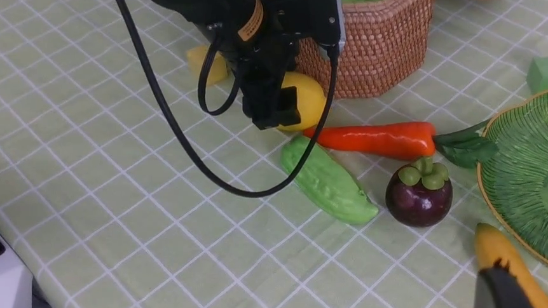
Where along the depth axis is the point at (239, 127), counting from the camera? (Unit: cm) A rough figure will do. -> Approx. 68 cm.
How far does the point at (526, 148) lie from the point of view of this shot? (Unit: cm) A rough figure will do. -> Approx. 60 cm.
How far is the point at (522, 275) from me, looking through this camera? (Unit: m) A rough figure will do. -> Approx. 0.49 m.
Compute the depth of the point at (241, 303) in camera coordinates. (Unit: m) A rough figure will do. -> Approx. 0.53 m.
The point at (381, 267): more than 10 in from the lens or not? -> Yep.
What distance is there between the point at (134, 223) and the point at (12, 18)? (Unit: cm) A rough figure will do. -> Approx. 44 cm.
